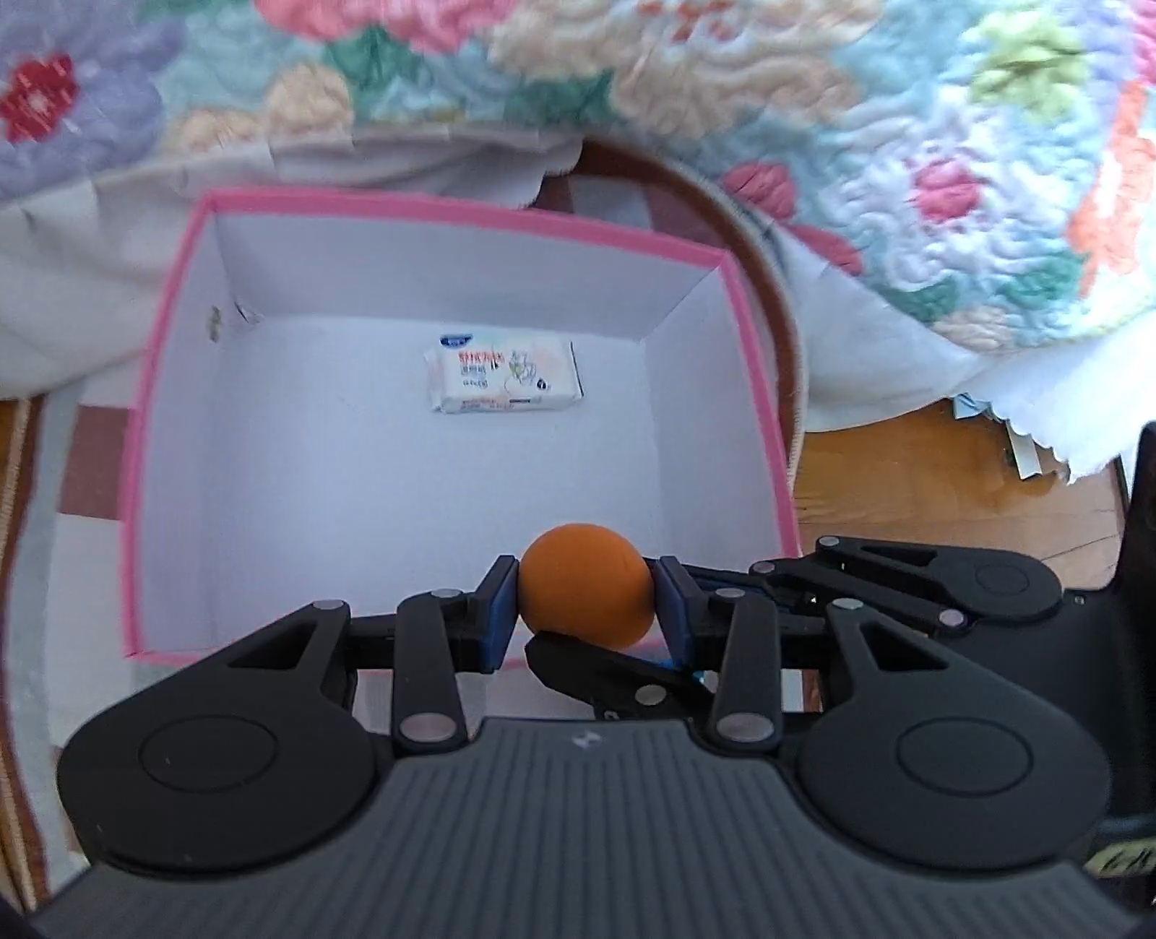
If a portrait-mode effect kept the foreground crisp and blurred the background, which of the orange ball or the tissue pack would end up blurrier?
1: the tissue pack 2: the orange ball
1
If a ripple spread out evenly in all directions from the camera, which object would it pass second, the tissue pack or the orange ball?
1: the orange ball 2: the tissue pack
2
